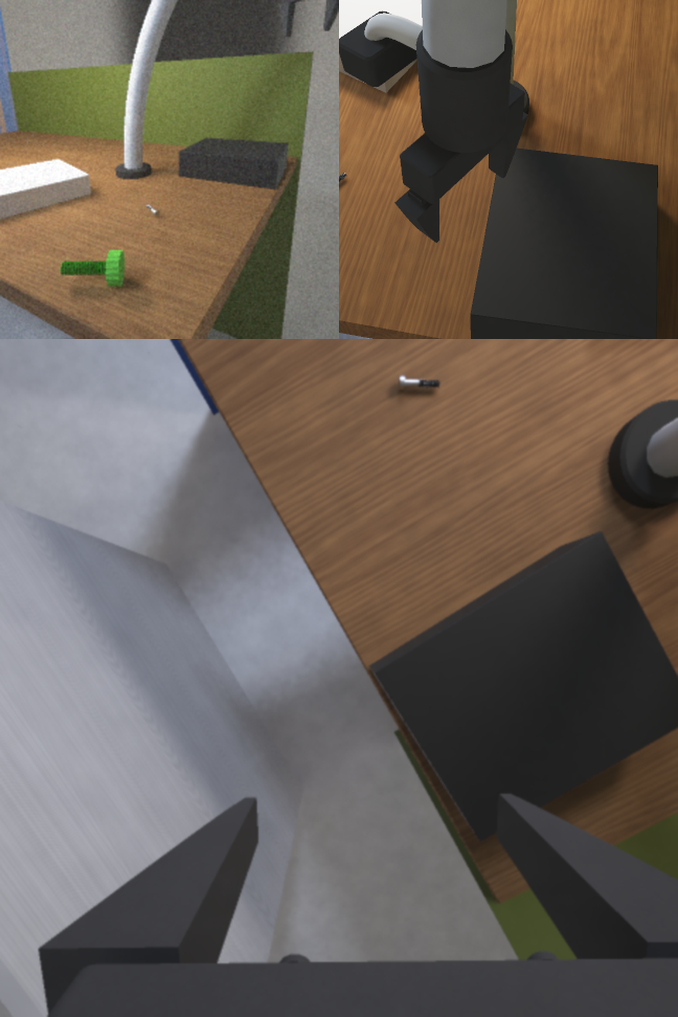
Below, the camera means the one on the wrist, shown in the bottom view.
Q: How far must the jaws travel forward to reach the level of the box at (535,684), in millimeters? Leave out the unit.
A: 231
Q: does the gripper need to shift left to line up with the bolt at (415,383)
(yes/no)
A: no
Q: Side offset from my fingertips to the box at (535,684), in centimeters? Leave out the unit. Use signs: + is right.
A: 16.0
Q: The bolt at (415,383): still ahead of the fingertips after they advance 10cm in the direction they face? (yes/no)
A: yes
